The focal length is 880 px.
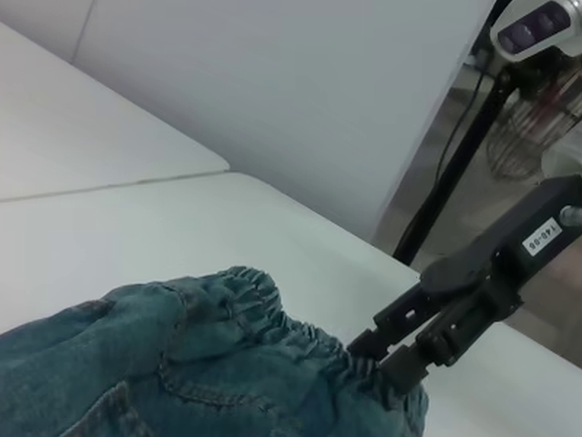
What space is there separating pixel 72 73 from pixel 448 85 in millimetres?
373

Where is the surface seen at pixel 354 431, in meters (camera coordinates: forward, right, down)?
(0.429, 0.031, 0.104)

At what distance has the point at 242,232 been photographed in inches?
27.42

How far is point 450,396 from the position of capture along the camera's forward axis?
1.914ft

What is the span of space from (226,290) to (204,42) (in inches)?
18.60

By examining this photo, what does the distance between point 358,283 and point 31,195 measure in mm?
264

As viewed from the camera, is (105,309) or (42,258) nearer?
(105,309)

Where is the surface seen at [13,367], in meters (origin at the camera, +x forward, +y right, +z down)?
(0.371, -0.117, 0.063)

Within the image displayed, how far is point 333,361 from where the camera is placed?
0.481 metres

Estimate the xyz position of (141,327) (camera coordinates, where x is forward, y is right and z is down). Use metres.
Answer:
(0.421, -0.071, 0.052)

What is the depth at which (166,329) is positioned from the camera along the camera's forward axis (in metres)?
0.433

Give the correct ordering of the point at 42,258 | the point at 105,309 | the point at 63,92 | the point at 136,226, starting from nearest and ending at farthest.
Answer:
the point at 105,309
the point at 42,258
the point at 136,226
the point at 63,92

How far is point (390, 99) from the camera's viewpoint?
850 mm

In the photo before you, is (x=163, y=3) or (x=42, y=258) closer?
(x=42, y=258)

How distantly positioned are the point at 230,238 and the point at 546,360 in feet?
0.918

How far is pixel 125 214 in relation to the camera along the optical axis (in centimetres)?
62.3

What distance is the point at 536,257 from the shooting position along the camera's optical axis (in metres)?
0.473

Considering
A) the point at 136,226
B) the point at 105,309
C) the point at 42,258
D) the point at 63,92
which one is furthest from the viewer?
the point at 63,92

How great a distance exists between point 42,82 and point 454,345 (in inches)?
20.74

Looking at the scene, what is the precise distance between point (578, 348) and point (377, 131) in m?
2.316

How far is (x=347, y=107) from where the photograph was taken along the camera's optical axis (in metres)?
0.862

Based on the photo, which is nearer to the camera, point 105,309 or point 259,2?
point 105,309

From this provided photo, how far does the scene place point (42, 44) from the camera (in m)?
0.961
